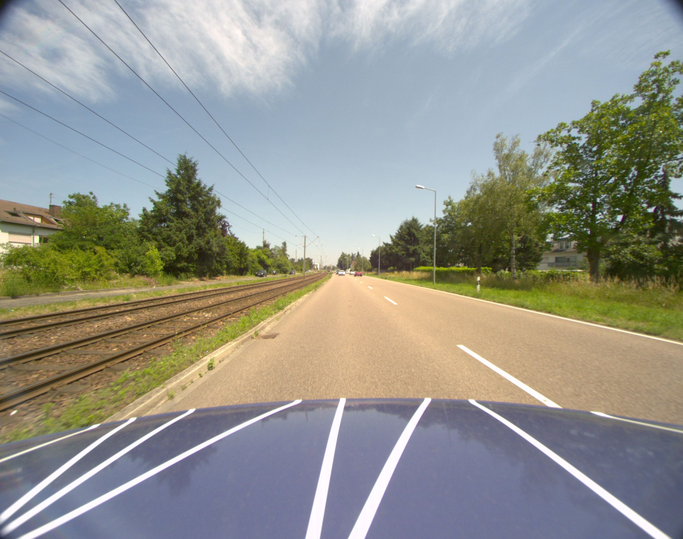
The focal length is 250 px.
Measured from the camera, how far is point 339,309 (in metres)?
10.8

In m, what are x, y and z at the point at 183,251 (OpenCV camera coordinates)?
(-17.37, -1.94, 27.82)

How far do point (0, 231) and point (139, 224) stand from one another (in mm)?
16905

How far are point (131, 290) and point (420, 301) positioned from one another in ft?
69.3

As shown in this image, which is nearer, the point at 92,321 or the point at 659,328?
the point at 659,328

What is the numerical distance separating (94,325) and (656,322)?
50.8ft

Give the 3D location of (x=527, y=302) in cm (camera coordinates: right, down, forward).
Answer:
(805, 145, 1078)

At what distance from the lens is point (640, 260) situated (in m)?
15.7

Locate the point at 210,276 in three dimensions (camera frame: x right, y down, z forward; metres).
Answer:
(-17.24, 1.01, 33.28)

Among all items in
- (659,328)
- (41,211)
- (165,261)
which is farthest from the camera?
(41,211)

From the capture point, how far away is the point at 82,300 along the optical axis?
40.8 ft

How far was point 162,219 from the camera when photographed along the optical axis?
92.6 feet

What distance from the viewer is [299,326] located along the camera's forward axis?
7613 millimetres

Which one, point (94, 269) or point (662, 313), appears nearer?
point (662, 313)

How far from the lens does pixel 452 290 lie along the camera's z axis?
16.5 metres

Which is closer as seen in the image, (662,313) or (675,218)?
(662,313)

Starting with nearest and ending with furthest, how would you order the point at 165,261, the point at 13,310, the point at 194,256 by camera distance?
the point at 13,310 → the point at 165,261 → the point at 194,256

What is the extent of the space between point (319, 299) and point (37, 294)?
15108 mm

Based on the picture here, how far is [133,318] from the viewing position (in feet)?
27.3

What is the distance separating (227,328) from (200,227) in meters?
27.4

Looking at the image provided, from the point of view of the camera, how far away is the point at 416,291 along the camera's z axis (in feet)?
58.6

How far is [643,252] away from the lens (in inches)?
606

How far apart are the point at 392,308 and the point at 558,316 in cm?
549
